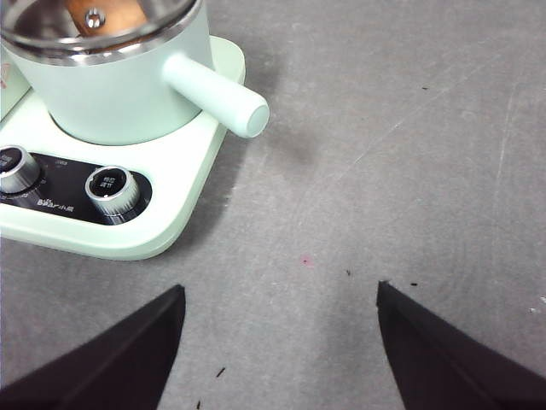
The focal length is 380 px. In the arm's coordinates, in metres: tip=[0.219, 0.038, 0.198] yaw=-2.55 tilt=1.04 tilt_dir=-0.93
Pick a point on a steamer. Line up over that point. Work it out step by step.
Steamer: at (119, 85)
Where the gripper would land: below the picture
Error right in the picture ≈ -0.121 m
Error up in the picture ≈ 0.185 m
Picture right, in the arm's axes = (cos(yaw), sin(yaw)) = (cos(-2.55), sin(-2.55)) = (-0.830, -0.558)
Picture up, in the arm's axes = (-sin(yaw), cos(yaw)) = (0.558, -0.830)
Move = error right × picture right + error up × picture up = -0.121 × (-0.830, -0.558) + 0.185 × (0.558, -0.830) = (0.204, -0.086) m
Target = tip + move = (0.219, 0.038) + (0.204, -0.086) = (0.423, -0.048) m
Length of the move = √(0.204² + (-0.086)²) = 0.221 m
Lined up already (within 0.02 m)? 0.221 ≥ 0.02, so no
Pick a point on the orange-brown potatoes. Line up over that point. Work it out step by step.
Orange-brown potatoes: at (119, 13)
Where the gripper would land: below the picture
Error right in the picture ≈ -0.113 m
Error up in the picture ≈ 0.212 m
Picture right, in the arm's axes = (cos(yaw), sin(yaw)) = (cos(-2.55), sin(-2.55)) = (-0.830, -0.558)
Picture up, in the arm's axes = (-sin(yaw), cos(yaw)) = (0.558, -0.830)
Move = error right × picture right + error up × picture up = -0.113 × (-0.830, -0.558) + 0.212 × (0.558, -0.830) = (0.212, -0.113) m
Target = tip + move = (0.219, 0.038) + (0.212, -0.113) = (0.431, -0.075) m
Length of the move = √(0.212² + (-0.113)²) = 0.240 m
Lined up already (within 0.02 m)? 0.240 ≥ 0.02, so no
